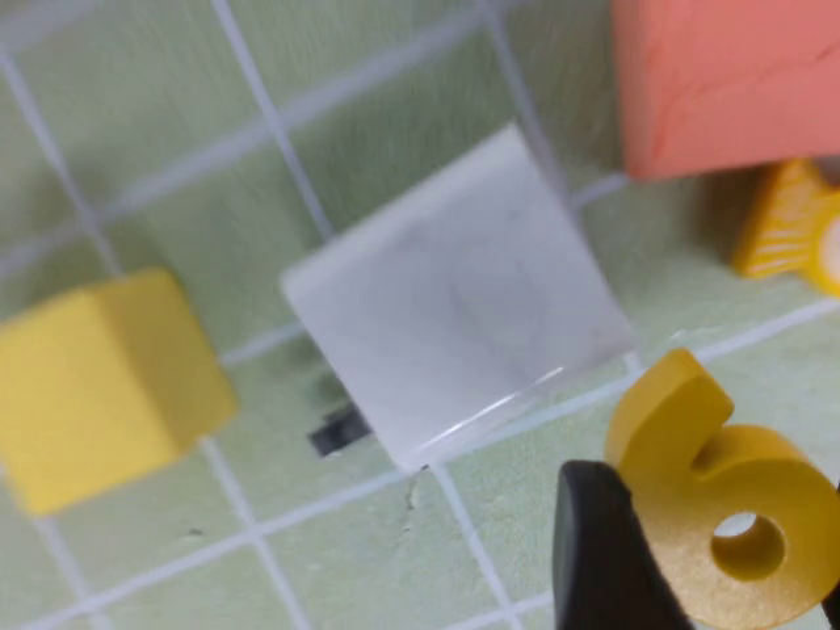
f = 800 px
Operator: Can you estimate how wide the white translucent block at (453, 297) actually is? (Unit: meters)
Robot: 0.050 m
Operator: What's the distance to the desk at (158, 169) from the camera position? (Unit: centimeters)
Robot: 17.4 cm
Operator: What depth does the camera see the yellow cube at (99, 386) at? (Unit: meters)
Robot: 0.151 m
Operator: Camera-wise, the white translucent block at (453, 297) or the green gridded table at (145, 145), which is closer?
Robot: the white translucent block
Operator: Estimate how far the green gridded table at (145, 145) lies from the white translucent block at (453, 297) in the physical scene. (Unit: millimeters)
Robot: 80 mm
